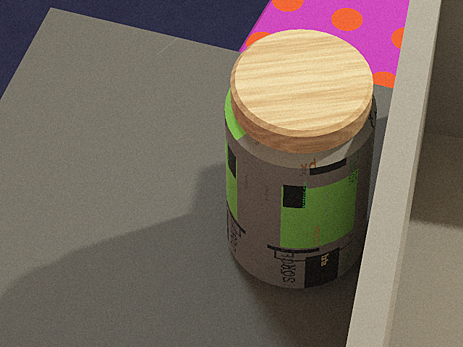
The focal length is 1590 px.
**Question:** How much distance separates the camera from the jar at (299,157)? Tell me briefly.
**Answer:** 26.7 inches, roughly.

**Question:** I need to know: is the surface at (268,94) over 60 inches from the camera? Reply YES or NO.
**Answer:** NO

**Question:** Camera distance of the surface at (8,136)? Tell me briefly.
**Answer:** Estimated at 32.2 inches.

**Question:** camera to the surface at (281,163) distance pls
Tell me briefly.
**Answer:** Maybe 26.8 inches.

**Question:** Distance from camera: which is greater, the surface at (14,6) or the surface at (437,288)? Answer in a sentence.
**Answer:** That would be the surface at (14,6).

